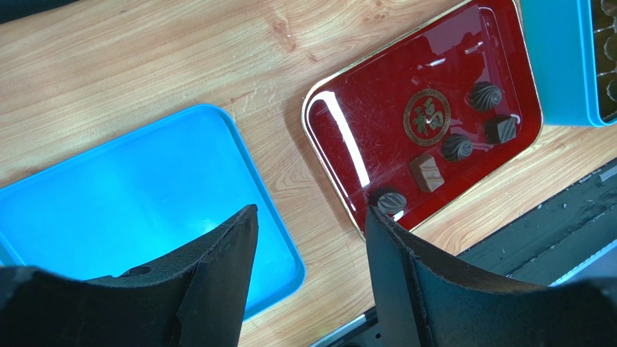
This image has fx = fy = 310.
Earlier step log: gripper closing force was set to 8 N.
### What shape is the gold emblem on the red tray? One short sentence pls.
The gold emblem is round.

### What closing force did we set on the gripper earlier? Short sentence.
The gripper closing force was set to 8 N.

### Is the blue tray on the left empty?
Yes, it's empty.

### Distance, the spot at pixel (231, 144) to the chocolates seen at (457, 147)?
0.217 meters

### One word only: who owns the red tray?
Unknown

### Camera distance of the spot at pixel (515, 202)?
0.372 meters

